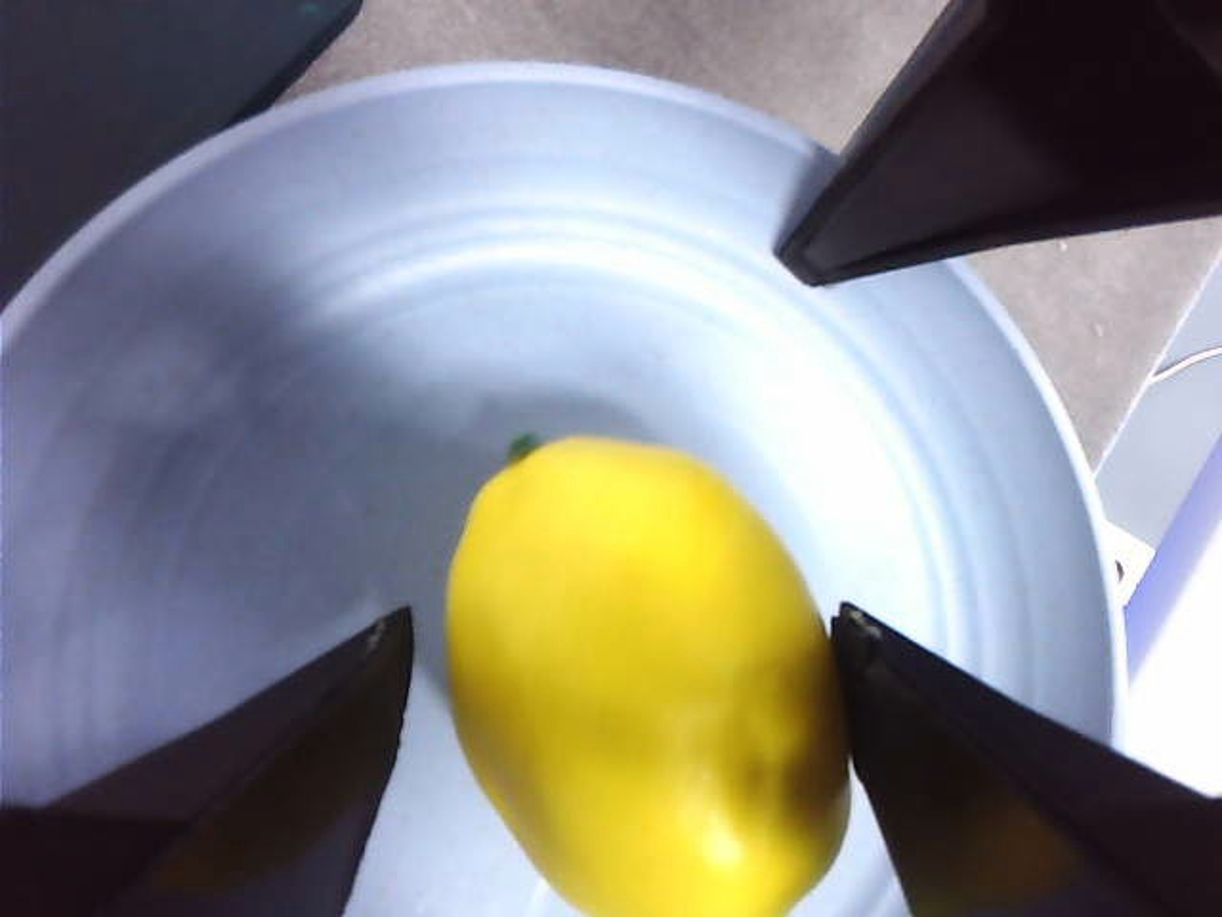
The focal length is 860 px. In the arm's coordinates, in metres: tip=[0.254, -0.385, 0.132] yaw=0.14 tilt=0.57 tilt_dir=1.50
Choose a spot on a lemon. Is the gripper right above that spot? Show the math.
Lemon: pixel (652, 725)
Where the gripper would land: (625, 634)
Offset right in the picture ≈ 0.000 m
Offset up in the picture ≈ -0.011 m
Picture right, in the arm's axes = (cos(yaw), sin(yaw)) = (cos(0.14), sin(0.14)) = (0.990, 0.140)
Picture up, in the arm's axes = (-sin(yaw), cos(yaw)) = (-0.140, 0.990)
Move = offset right × picture right + offset up × picture up = 0.000 × (0.990, 0.140) + (-0.011) × (-0.140, 0.990) = (0.002, -0.011) m
Goal = tip + move = (0.254, -0.385) + (0.002, -0.011) = (0.256, -0.396) m
Distance to move = √(0.002² + (-0.011)²) = 0.011 m
Lined up (within 0.02 m)? 0.011 < 0.02, so yes
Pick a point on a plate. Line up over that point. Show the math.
Plate: pixel (273, 367)
Where the gripper would land: (625, 634)
Offset right in the picture ≈ -0.067 m
Offset up in the picture ≈ 0.055 m
Picture right, in the arm's axes = (cos(yaw), sin(yaw)) = (cos(0.14), sin(0.14)) = (0.990, 0.140)
Picture up, in the arm's axes = (-sin(yaw), cos(yaw)) = (-0.140, 0.990)
Move = offset right × picture right + offset up × picture up = -0.067 × (0.990, 0.140) + 0.055 × (-0.140, 0.990) = (-0.074, 0.045) m
Goal = tip + move = (0.254, -0.385) + (-0.074, 0.045) = (0.180, -0.340) m
Distance to move = √((-0.074)² + 0.045²) = 0.087 m
Lined up before moving (within 0.02 m)? 0.087 ≥ 0.02, so no
